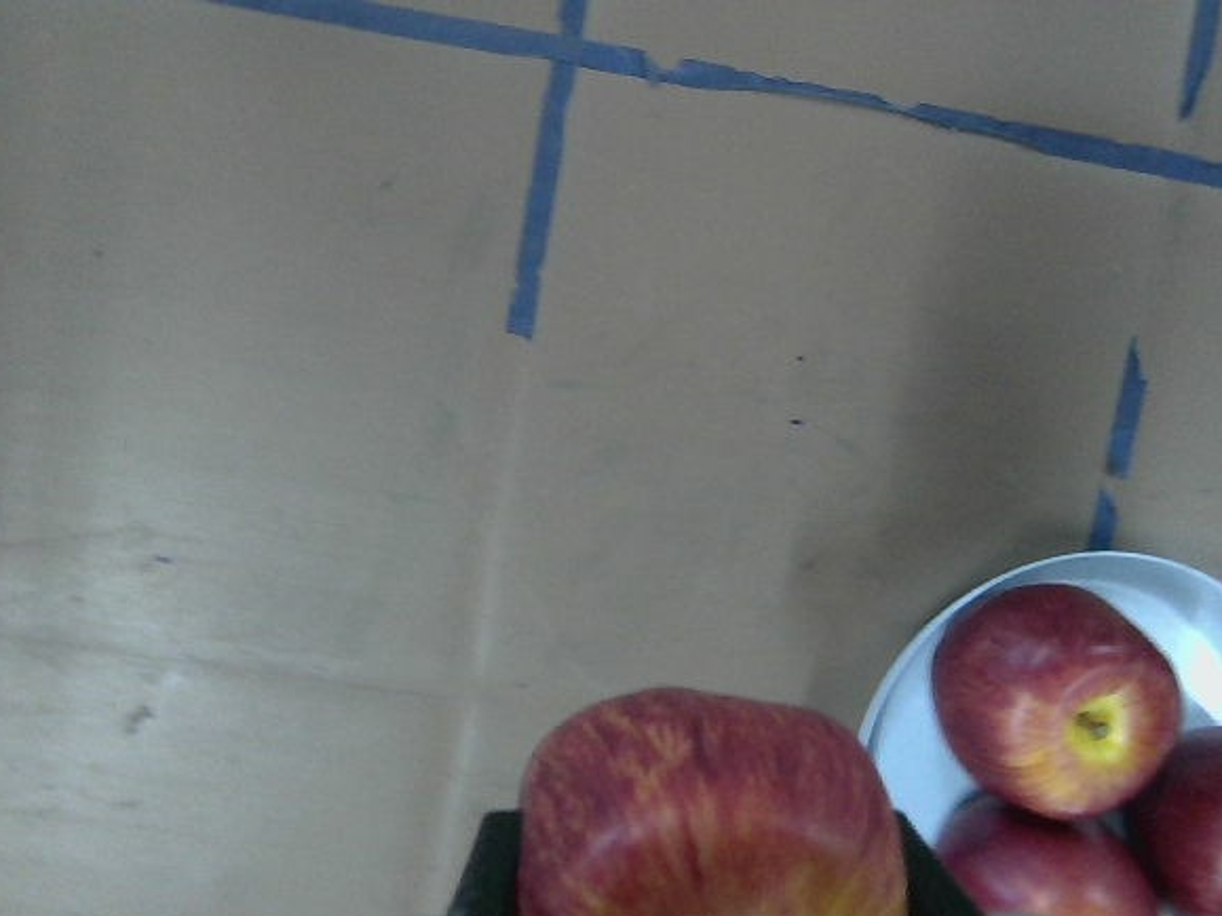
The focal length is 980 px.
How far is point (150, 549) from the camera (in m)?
0.355
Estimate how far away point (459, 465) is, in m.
0.360
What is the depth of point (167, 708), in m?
0.361
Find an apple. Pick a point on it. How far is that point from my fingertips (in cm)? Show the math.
Where the fingertips would meet: at (695, 866), depth ≈ 16.0 cm
Apple: at (712, 855), depth ≈ 12.8 cm
Forward = object depth - fingertip depth = 12.8 - 16.0 = -3.2 cm
Right of the fingertips ≈ 0.0 cm
Down from the fingertips ≈ -1.3 cm
Distance = sqrt(forward^2 + right^2 + down^2) = sqrt((-3.2)^2 + 0.0^2 + (-1.3)^2) = 3.5 cm
